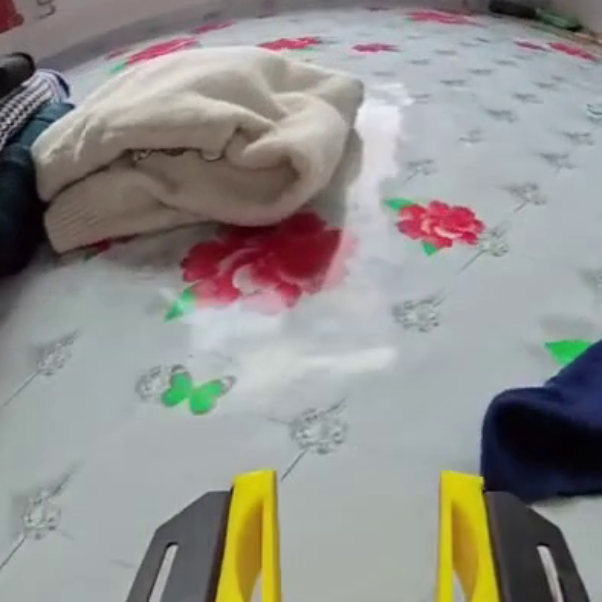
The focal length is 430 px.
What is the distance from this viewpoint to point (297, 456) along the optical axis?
0.25m

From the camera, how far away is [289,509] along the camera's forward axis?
0.740 feet

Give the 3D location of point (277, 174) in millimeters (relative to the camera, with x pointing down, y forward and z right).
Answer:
(-110, 382, -21)

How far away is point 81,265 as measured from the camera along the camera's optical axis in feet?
1.40

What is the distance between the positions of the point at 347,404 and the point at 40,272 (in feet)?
1.20

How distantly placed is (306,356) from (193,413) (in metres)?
0.09

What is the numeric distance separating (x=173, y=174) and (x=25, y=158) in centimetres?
17.9

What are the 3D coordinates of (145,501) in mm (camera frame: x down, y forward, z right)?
(116, 236, -100)

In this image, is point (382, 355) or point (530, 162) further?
point (530, 162)

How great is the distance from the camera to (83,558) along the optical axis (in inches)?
8.36

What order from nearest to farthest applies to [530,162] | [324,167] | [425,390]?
[425,390] < [324,167] < [530,162]

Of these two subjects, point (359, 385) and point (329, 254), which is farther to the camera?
point (329, 254)

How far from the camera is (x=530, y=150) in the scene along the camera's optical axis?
0.53m

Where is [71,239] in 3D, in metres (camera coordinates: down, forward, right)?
(-0.081, 0.435, -0.236)

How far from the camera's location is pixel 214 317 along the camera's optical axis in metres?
0.34

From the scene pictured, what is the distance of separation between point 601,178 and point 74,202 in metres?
0.60

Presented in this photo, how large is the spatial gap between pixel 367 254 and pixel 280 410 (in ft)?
0.55

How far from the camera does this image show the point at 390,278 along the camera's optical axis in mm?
355

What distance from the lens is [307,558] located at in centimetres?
20.2

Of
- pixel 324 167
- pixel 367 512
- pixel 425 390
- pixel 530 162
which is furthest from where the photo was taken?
pixel 530 162

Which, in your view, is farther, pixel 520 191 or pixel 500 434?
pixel 520 191

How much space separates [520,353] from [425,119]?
0.41 m

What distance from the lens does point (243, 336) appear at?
32.3 cm
